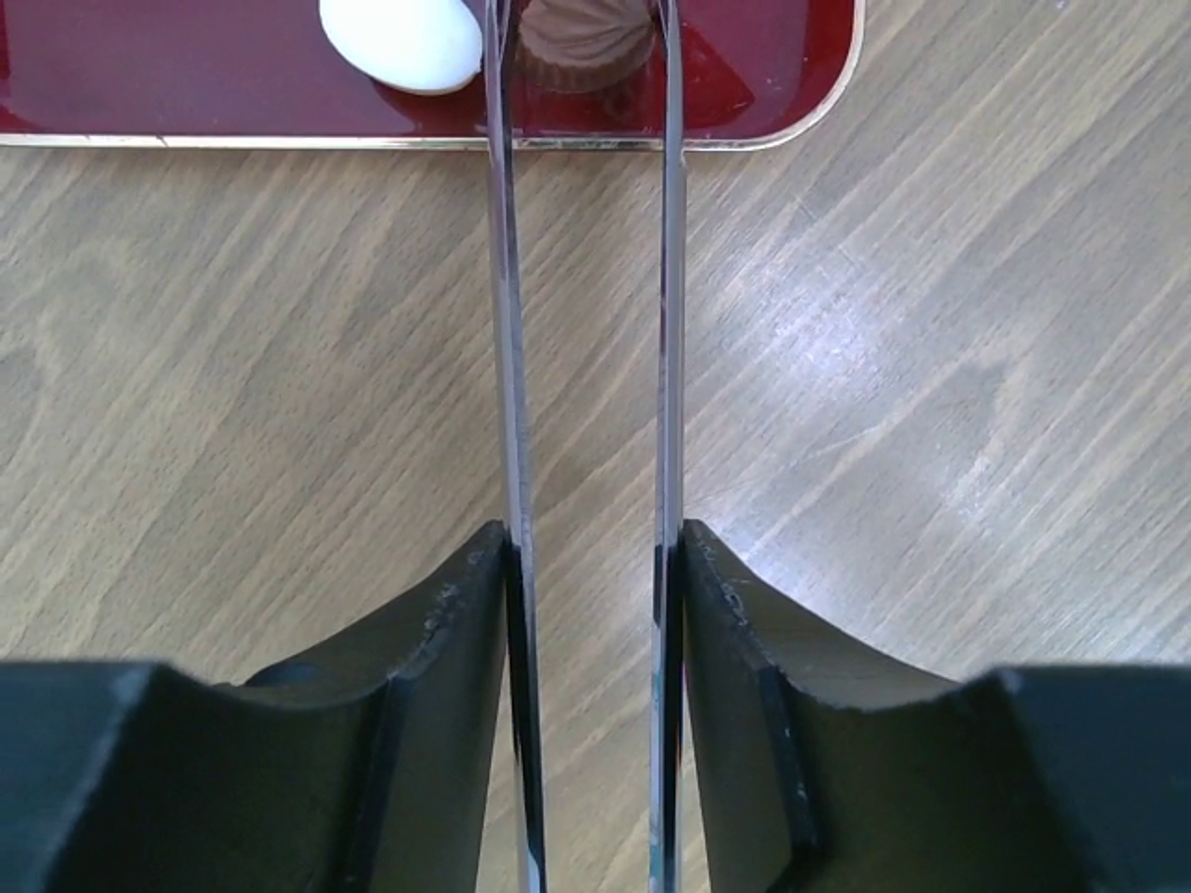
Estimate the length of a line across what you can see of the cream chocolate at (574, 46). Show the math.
Real span ≈ 3.5 cm
Edge pixels: (520, 46), (652, 46)
Span in pixels = 652 - 520 = 132 px
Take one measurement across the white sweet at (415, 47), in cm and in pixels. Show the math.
Real span ≈ 3.7 cm
Edge pixels: (335, 47), (481, 47)
Span in pixels = 481 - 335 = 146 px
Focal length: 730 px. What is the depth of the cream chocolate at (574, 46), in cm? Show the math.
Distance = focal length × real span / span in pixels = 730 × 3.5 / 132 = 19.4 cm
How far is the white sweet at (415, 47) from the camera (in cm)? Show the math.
Distance = focal length × real span / span in pixels = 730 × 3.7 / 146 = 18.5 cm
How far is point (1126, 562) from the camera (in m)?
0.214
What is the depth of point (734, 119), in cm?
19.5
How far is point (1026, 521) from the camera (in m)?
0.213
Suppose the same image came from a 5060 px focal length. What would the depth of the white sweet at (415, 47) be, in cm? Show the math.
Distance = focal length × real span / span in pixels = 5060 × 3.7 / 146 = 128.2 cm
